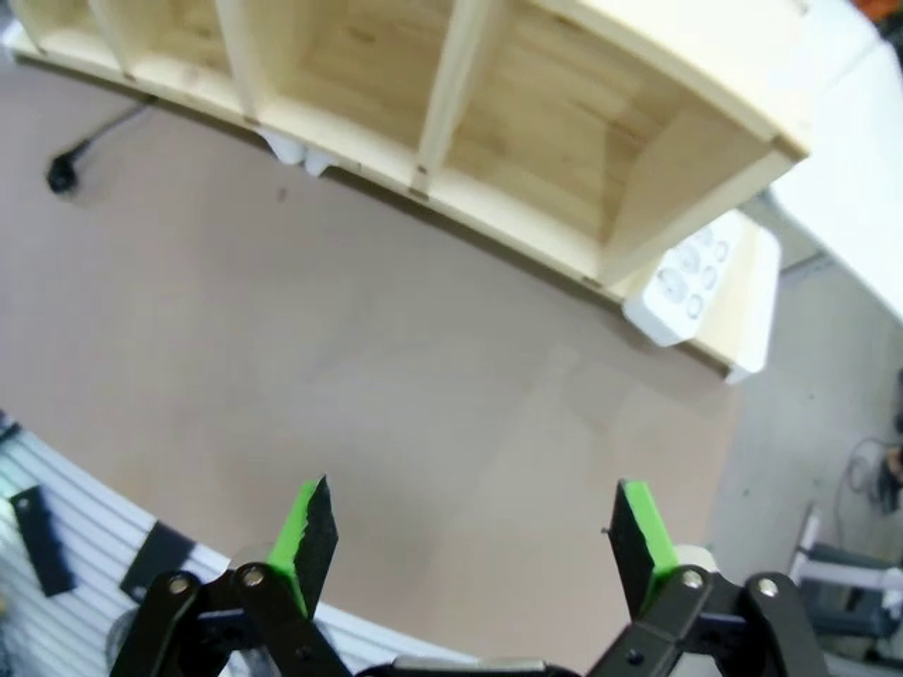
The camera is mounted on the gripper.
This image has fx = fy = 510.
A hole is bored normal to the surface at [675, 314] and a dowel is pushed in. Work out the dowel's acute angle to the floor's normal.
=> 1°
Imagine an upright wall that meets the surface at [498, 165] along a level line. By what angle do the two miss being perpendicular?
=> 0°
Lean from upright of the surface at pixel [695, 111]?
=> 1°
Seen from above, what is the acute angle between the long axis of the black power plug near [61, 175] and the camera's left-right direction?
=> 60°
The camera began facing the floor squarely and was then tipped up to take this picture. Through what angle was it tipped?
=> 16°
